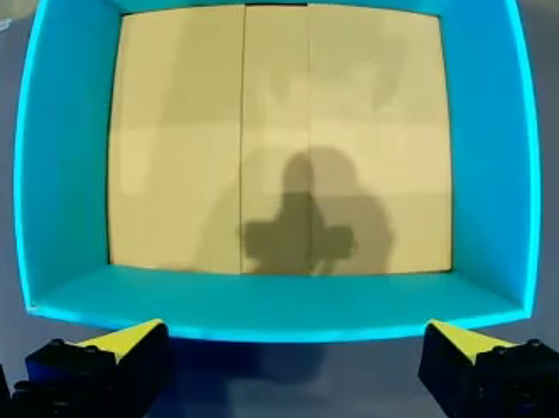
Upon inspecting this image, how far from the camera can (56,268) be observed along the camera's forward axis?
0.255 m

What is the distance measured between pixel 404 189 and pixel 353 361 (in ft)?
0.615

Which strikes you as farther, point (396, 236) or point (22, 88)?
point (396, 236)

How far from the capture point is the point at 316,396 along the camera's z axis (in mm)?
353

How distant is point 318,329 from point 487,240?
16.6 centimetres

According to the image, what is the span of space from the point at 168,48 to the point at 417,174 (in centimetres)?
29.0

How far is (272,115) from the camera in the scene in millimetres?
338

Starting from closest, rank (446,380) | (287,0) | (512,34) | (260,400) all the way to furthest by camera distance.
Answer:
(446,380), (512,34), (287,0), (260,400)

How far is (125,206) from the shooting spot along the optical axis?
34.7 cm

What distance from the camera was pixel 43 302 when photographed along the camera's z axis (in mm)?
223

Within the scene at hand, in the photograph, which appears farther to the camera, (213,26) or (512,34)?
(213,26)

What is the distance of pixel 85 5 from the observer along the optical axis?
26.3cm

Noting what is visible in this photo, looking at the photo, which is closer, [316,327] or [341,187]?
[316,327]

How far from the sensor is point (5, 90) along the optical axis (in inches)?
13.99

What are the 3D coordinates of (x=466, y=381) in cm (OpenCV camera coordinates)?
(4.6, 4.4, 7.3)

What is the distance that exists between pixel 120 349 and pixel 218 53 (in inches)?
12.64

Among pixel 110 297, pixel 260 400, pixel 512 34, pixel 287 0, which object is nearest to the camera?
pixel 512 34

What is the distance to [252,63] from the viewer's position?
336 millimetres

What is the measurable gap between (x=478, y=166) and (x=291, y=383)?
28.8cm

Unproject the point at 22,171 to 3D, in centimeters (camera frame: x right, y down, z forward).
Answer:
(-19.0, -2.5, 21.4)

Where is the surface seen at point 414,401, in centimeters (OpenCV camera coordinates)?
(15.2, 22.6, 34.9)

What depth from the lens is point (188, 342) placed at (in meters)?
0.356

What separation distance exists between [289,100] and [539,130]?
0.293m
